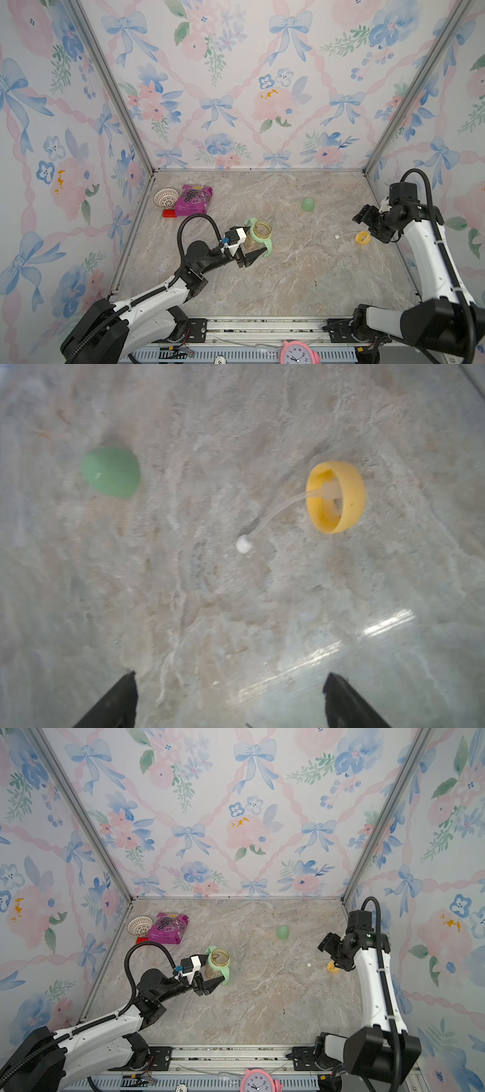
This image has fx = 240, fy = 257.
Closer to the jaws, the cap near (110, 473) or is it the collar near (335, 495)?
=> collar
